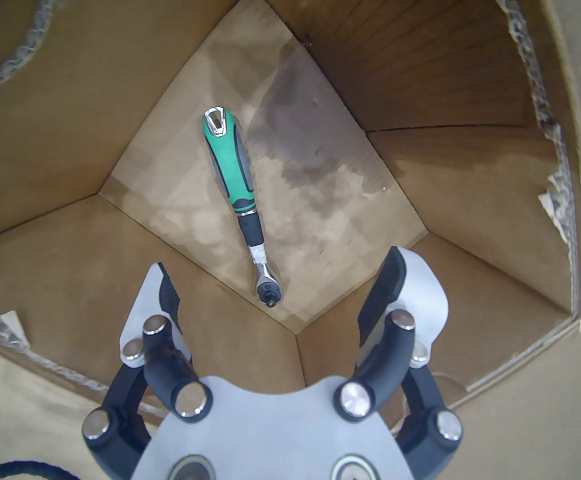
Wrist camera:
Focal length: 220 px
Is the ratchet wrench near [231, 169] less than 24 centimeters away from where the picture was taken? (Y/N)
Y

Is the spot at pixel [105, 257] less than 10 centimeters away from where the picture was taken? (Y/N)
N

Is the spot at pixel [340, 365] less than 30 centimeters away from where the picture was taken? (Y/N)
Y

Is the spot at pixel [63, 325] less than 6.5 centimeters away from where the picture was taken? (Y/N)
N

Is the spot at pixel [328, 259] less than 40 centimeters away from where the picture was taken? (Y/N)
Y

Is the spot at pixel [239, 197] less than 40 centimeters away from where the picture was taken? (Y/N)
Y

